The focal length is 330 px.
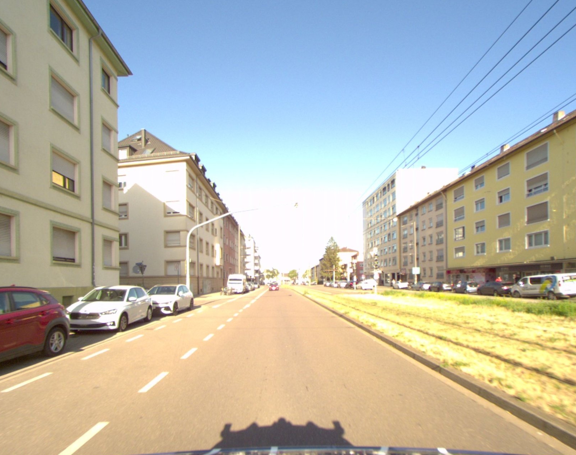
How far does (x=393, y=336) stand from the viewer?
8.46 m

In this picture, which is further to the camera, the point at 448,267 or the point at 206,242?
the point at 448,267

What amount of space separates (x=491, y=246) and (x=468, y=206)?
759 centimetres

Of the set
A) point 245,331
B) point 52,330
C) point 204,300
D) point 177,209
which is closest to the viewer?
point 52,330

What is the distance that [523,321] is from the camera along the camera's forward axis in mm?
11110

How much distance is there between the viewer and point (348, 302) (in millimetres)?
22049

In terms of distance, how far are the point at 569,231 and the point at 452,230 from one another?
19537 millimetres

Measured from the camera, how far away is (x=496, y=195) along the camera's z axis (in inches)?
1605

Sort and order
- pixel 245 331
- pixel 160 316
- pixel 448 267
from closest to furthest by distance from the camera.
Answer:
pixel 245 331 → pixel 160 316 → pixel 448 267

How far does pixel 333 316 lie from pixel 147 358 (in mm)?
9338

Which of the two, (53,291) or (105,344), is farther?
(53,291)

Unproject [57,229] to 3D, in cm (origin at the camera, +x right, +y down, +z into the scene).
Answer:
(-954, 14, 1330)

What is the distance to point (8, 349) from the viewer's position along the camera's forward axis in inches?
212

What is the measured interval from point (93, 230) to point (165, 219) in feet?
59.0

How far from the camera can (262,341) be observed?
849 centimetres

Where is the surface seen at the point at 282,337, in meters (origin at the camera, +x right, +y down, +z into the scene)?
(-0.16, 3.29, 9.28)

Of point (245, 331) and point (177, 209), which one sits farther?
point (177, 209)

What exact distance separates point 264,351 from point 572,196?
3484cm

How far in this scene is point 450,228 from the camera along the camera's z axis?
167 ft

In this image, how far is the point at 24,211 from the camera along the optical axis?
37.9 feet

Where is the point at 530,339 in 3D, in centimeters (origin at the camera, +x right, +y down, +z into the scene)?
(591, 277, 785)

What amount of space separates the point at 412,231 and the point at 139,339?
2478 inches

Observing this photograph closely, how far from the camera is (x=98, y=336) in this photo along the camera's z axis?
9.68m
